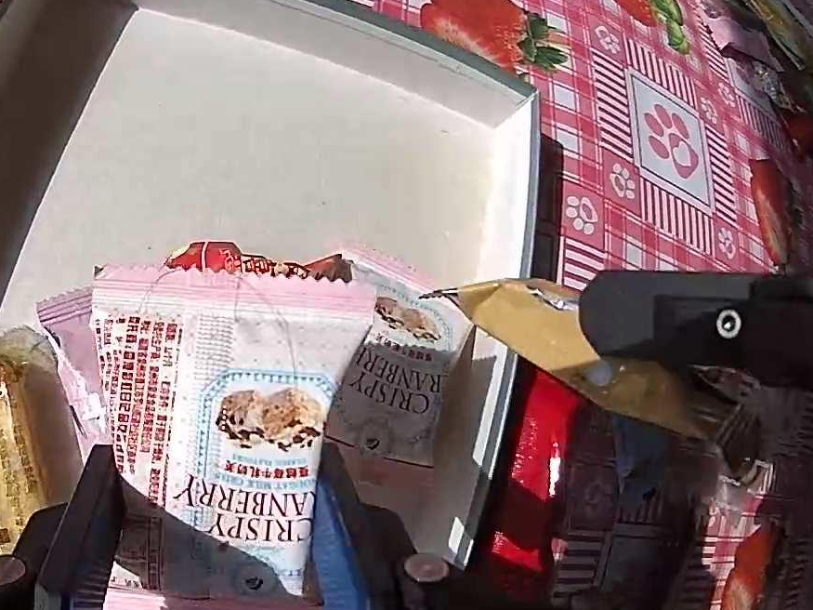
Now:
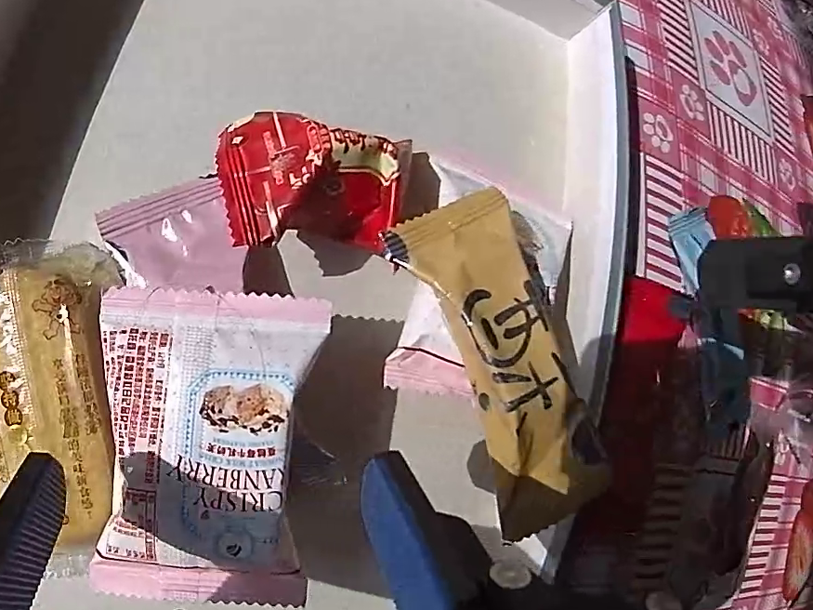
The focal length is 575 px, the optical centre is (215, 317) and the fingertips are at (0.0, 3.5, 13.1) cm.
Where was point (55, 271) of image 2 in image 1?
out of view
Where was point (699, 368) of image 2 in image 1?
[613, 441]
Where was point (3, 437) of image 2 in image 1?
out of view
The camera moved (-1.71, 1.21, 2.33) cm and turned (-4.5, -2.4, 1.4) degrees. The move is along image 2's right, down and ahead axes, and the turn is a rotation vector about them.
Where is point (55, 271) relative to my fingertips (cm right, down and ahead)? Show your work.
In image 1: out of view, so can't triangulate
Depth by eye ≈ 15.6 cm
Right of the camera ≈ -4.5 cm
Down from the camera ≈ -1.3 cm
From the fingertips = (right, down, depth) - fingertips = (-4.5, -1.3, 15.6) - (0.0, 3.5, 13.1) = (-4.5, -4.8, 2.5) cm
Is that point where the fingertips would close? no
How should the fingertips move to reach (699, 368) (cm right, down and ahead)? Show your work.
In image 1: (613, 441)
Lens distortion: too large to triangulate
Depth by eye ≈ 17.3 cm
Right of the camera ≈ 20.0 cm
Down from the camera ≈ 2.1 cm
From the fingertips = (right, down, depth) - fingertips = (20.0, 2.1, 17.3) - (0.0, 3.5, 13.1) = (20.0, -1.4, 4.2) cm
Is that point where the fingertips would close? no
